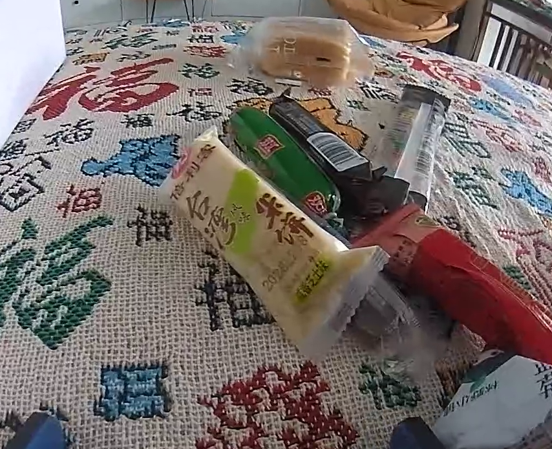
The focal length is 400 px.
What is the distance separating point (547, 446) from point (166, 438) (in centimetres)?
10.9

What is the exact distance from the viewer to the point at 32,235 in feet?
0.509

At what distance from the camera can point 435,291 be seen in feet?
0.462

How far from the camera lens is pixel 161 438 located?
99mm

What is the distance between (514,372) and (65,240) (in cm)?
17.4

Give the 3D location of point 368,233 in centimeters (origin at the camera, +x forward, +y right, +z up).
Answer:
(16.8, 3.9, -0.3)

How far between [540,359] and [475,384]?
0.028 meters

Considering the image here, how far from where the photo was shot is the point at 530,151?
1.073 ft

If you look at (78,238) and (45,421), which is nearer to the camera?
(45,421)

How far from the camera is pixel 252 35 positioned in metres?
0.298

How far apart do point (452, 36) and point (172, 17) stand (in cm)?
180.6

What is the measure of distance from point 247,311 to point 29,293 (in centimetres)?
8.5

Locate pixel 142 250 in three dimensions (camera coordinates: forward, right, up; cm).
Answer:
(15.3, -5.3, -1.0)

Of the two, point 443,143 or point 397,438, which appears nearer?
point 397,438

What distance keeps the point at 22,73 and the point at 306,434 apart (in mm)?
295

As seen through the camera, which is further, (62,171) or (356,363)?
(62,171)

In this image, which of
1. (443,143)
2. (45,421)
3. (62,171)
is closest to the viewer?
(45,421)

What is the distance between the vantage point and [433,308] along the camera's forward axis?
0.496 feet

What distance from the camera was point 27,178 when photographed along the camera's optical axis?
0.187m

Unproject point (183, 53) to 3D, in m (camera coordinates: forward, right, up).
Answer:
(0.360, -0.083, 0.172)

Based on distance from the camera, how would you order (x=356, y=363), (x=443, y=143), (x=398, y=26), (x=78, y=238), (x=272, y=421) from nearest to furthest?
(x=272, y=421), (x=356, y=363), (x=78, y=238), (x=443, y=143), (x=398, y=26)

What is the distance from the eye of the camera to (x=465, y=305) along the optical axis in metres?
0.130

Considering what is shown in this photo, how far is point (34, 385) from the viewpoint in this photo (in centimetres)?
10.3
